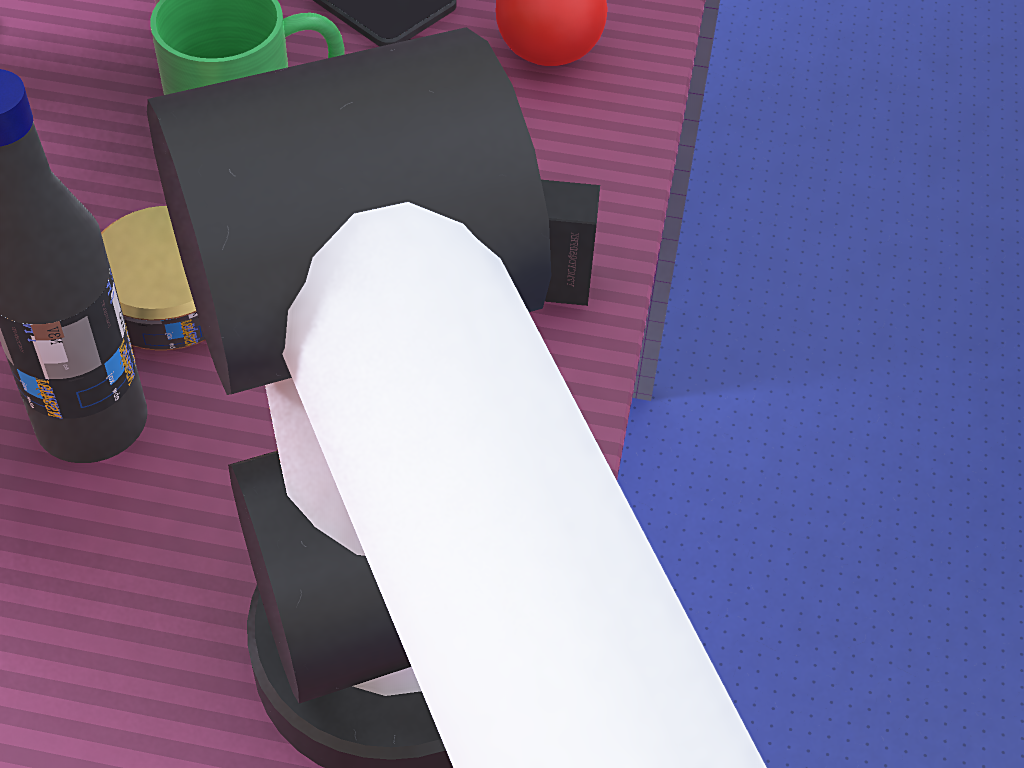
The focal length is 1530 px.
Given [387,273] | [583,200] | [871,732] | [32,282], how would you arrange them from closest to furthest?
[387,273], [32,282], [583,200], [871,732]

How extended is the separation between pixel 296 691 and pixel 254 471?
0.09m

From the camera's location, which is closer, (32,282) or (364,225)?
(364,225)

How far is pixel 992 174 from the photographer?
2.10m

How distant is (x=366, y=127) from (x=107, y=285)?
0.28 meters

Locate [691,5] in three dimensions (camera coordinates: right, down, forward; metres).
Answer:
(0.123, -0.260, 1.051)

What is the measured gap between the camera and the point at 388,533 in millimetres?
455

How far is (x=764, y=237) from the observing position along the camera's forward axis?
2.02 m

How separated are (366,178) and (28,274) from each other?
0.26 metres

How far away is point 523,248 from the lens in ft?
1.70

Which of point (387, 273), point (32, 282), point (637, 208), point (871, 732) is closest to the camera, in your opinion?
point (387, 273)

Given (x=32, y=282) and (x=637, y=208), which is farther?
(x=637, y=208)

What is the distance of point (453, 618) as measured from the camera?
1.422 ft

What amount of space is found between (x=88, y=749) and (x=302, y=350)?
31.1cm

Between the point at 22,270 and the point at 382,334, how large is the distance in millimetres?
286

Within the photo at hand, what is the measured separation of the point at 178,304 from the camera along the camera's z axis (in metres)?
0.83

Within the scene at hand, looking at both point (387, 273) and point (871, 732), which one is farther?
point (871, 732)

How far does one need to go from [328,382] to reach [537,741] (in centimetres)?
13.6

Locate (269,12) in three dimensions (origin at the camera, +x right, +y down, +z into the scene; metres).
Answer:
(-0.143, -0.219, 0.905)

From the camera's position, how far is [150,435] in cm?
82.0

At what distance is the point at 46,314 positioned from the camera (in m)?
0.71

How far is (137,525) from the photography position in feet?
2.58

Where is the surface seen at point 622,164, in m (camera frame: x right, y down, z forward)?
(0.069, -0.137, 0.956)
